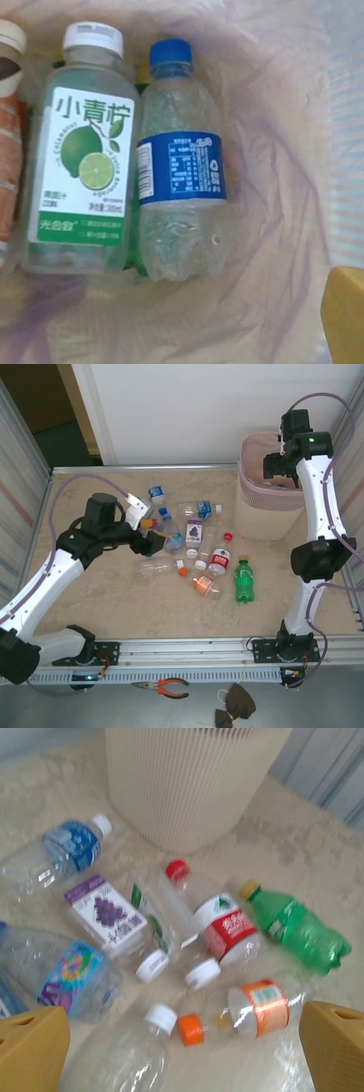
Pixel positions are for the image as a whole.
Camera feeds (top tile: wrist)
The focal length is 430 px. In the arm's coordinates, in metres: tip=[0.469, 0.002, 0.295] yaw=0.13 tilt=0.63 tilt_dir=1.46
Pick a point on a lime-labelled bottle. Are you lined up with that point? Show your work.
Lime-labelled bottle: at (81, 166)
Going straight down, the gripper lands at: (93, 226)
Offset right in the picture ~ -0.007 m
Offset up in the picture ~ 0.035 m
Picture right, in the arm's axes = (cos(yaw), sin(yaw)) = (cos(0.13), sin(0.13)) = (0.992, 0.130)
Picture up, in the arm's axes = (-sin(yaw), cos(yaw)) = (-0.130, 0.992)
Move = offset right * picture right + offset up * picture up = -0.007 * (0.992, 0.130) + 0.035 * (-0.130, 0.992) = (-0.011, 0.034) m
New position = tip + move = (0.469, 0.002) + (-0.011, 0.034) = (0.458, 0.036) m
Length of the move = sqrt((-0.011)**2 + 0.034**2) = 0.036 m
Lined up (within 0.02 m)? 0.036 >= 0.02, so no
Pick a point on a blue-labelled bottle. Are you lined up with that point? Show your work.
Blue-labelled bottle: at (180, 177)
Going straight down, the gripper lands at: (93, 226)
Offset right in the picture ~ 0.051 m
Offset up in the picture ~ 0.029 m
Picture right, in the arm's axes = (cos(yaw), sin(yaw)) = (cos(0.13), sin(0.13)) = (0.992, 0.130)
Picture up, in the arm's axes = (-sin(yaw), cos(yaw)) = (-0.130, 0.992)
Move = offset right * picture right + offset up * picture up = 0.051 * (0.992, 0.130) + 0.029 * (-0.130, 0.992) = (0.047, 0.035) m
New position = tip + move = (0.469, 0.002) + (0.047, 0.035) = (0.516, 0.037) m
Length of the move = sqrt(0.047**2 + 0.035**2) = 0.059 m
Lined up (within 0.02 m)? 0.059 >= 0.02, so no
